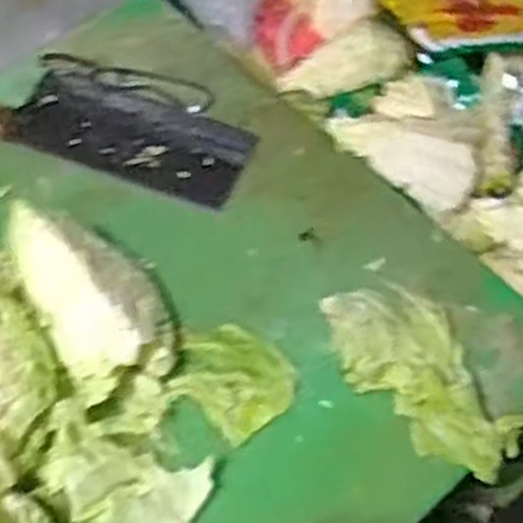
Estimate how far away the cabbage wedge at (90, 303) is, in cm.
67.9
